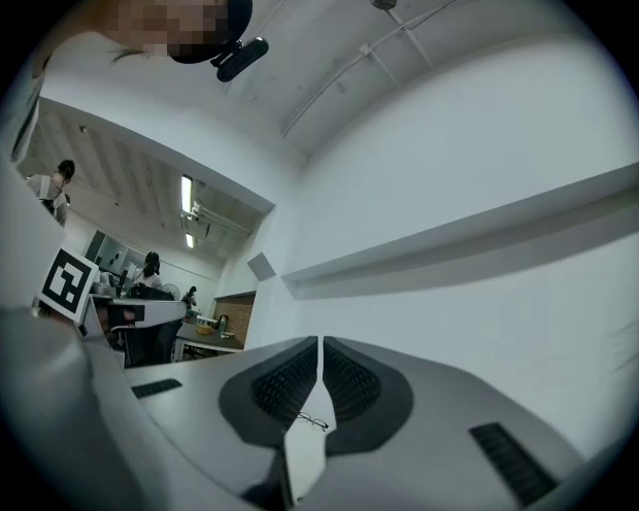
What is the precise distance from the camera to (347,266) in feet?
2.669

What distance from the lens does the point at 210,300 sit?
5.255 m

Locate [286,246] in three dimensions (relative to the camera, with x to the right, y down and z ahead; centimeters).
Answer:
(-27.5, -7.2, 126.1)

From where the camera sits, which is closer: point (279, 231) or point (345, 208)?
point (345, 208)

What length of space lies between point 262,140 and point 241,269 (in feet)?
6.828

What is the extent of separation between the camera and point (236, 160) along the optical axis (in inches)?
49.15

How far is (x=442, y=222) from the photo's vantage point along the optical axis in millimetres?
418

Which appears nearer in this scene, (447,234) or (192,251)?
(447,234)

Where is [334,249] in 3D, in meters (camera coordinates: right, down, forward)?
(0.076, -0.029, 0.785)

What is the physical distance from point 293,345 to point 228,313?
12.287ft

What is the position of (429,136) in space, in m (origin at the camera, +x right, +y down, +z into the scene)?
(0.536, -0.585, 0.560)

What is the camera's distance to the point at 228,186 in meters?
1.263

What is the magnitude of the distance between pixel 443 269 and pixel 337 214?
1.992ft

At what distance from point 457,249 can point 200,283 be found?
708.6cm

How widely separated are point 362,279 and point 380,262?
0.435ft

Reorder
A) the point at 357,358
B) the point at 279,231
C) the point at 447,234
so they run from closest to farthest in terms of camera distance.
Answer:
the point at 357,358, the point at 447,234, the point at 279,231

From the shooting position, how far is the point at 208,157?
1.076 m

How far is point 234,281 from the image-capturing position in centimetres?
282.1

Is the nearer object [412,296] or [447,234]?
[447,234]

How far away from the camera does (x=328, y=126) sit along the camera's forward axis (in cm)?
153.0

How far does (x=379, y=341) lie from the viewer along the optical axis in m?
0.577

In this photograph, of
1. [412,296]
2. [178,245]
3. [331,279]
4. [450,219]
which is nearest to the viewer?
[450,219]

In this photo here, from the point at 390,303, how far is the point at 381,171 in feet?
2.173
